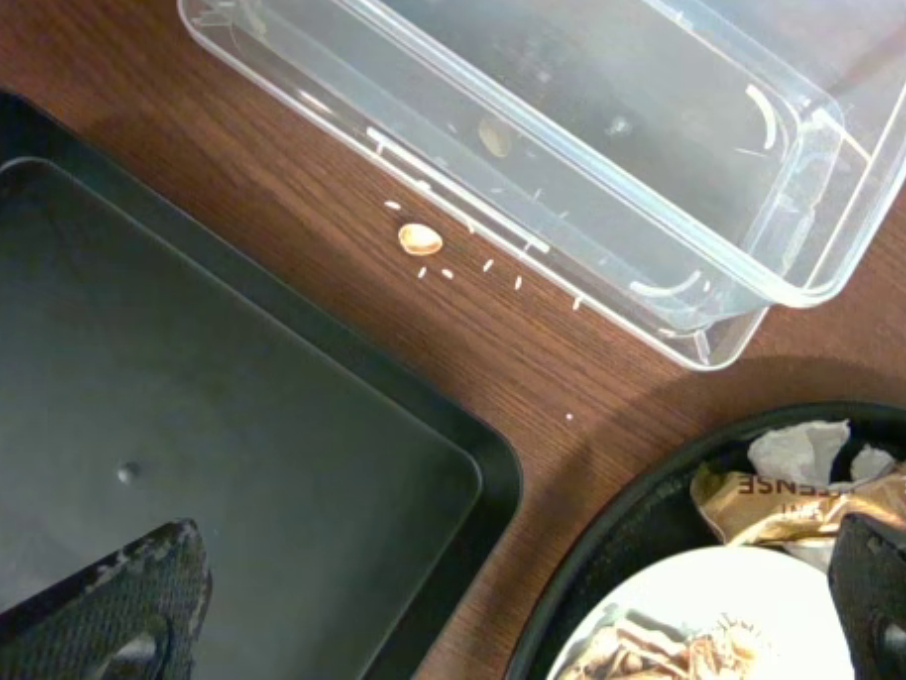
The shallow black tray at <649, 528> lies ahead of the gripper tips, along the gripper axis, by 6.1 inches.
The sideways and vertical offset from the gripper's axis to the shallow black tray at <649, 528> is 2.3 inches right and 5.7 inches down.
